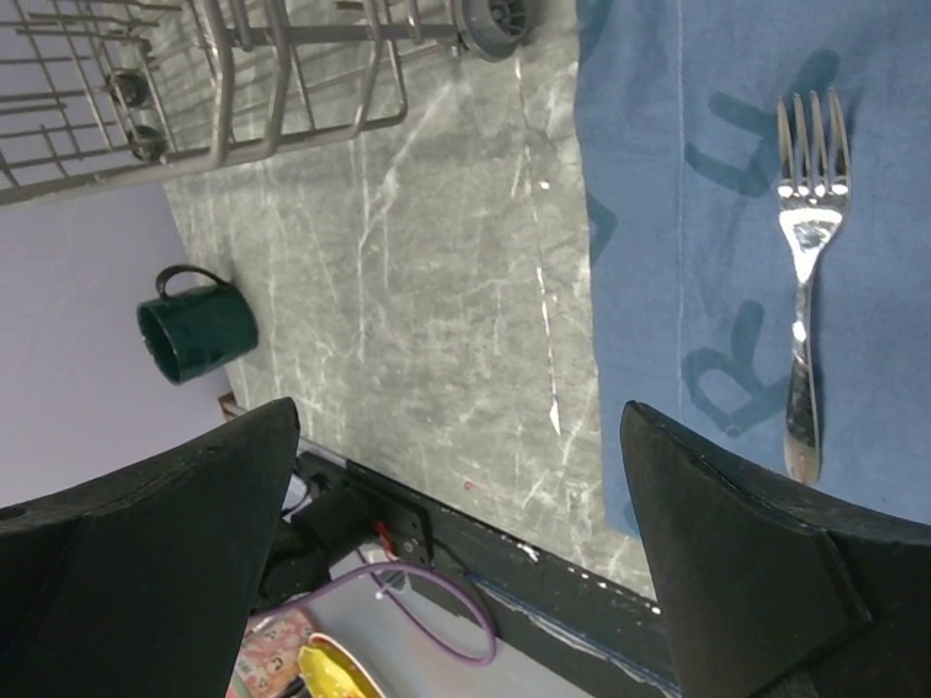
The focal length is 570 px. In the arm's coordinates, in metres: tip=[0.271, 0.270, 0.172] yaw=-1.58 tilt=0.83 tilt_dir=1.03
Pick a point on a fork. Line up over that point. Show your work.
Fork: pixel (812, 189)
Spot straight below the gripper: (709, 265)
Error right in the picture ≈ 0.033 m
Error up in the picture ≈ 0.037 m
Picture right, in the arm's axes = (cos(yaw), sin(yaw)) = (cos(-1.58), sin(-1.58)) = (-0.009, -1.000)
Picture up, in the arm's axes = (-sin(yaw), cos(yaw)) = (1.000, -0.009)
Move = error right · picture right + error up · picture up = 0.033 · (-0.009, -1.000) + 0.037 · (1.000, -0.009) = (0.037, -0.033) m
New position = tip + move = (0.271, 0.270) + (0.037, -0.033) = (0.308, 0.237) m
Length of the move = √(0.037² + (-0.033)²) = 0.050 m
Lined up before the move (within 0.02 m)? 0.050 ≥ 0.02, so no
